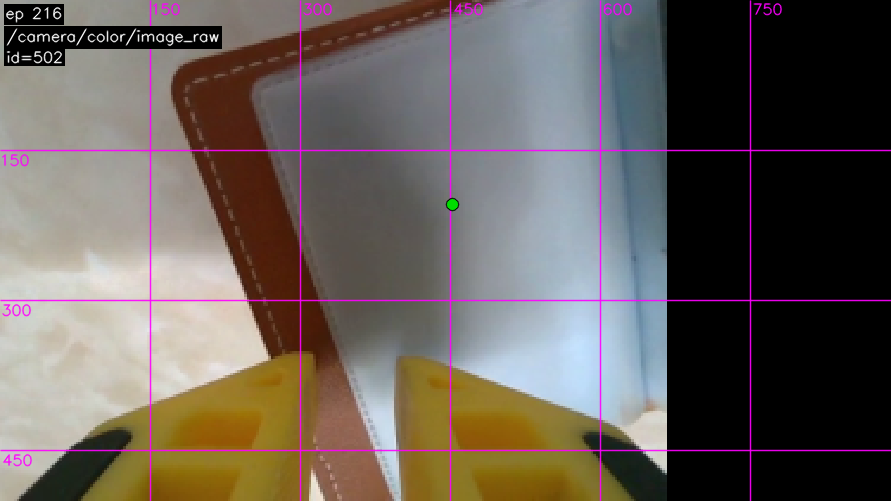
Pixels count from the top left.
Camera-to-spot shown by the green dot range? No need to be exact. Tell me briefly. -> Roughly 94 mm.
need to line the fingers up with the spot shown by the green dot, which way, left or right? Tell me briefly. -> Looks like right.
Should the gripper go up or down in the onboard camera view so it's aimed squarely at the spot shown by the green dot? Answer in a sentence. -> Shift up.
